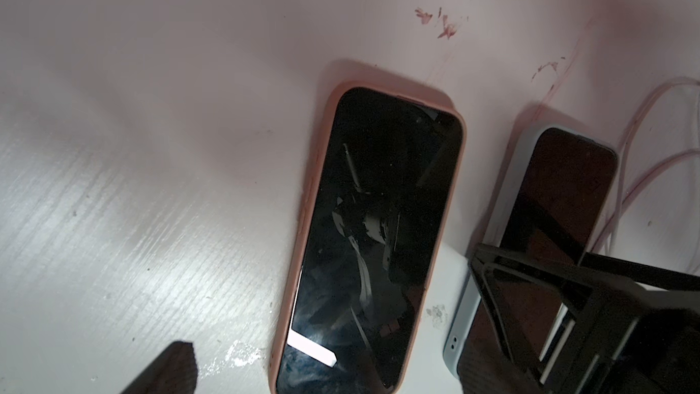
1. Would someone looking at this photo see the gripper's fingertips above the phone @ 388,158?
No.
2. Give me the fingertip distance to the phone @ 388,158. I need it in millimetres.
92 mm from the fingertips.
